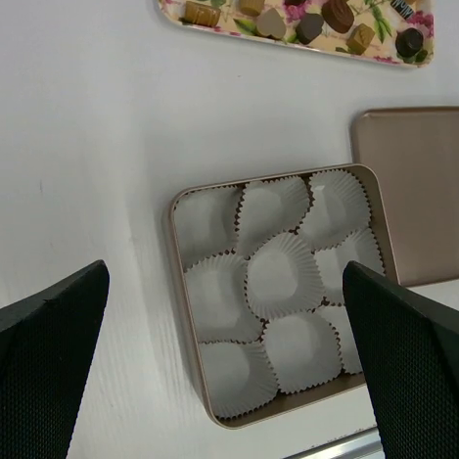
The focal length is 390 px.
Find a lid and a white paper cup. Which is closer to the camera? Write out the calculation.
Lid: pixel (434, 158), depth ≈ 41.3 cm
White paper cup: pixel (238, 373), depth ≈ 32.7 cm
Compare the depths: 32.7 < 41.3
Closer: white paper cup
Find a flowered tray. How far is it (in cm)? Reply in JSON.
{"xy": [371, 6], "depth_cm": 40.3}
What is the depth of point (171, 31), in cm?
34.5
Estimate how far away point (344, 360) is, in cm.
33.5
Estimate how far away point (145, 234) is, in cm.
32.4
